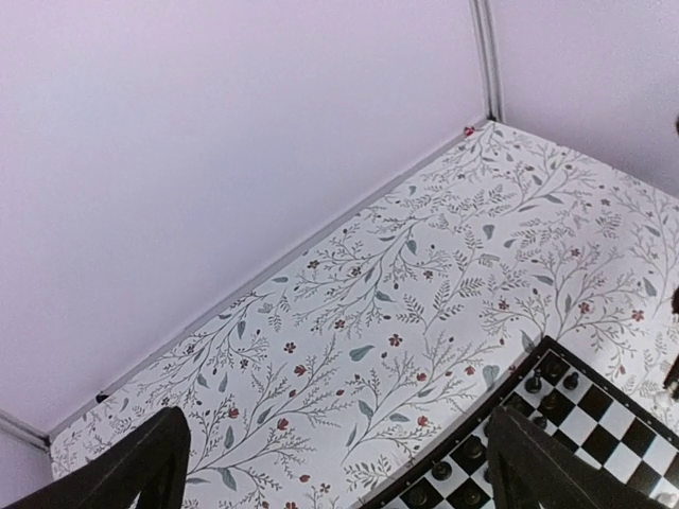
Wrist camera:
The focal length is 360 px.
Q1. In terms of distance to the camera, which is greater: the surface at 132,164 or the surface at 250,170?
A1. The surface at 250,170

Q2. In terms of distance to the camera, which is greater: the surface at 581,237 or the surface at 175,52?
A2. The surface at 581,237

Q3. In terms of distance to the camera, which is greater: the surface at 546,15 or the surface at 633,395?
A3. The surface at 546,15

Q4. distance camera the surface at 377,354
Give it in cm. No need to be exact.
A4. 42 centimetres

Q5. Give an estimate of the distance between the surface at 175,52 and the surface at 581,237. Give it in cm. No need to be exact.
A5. 60 centimetres

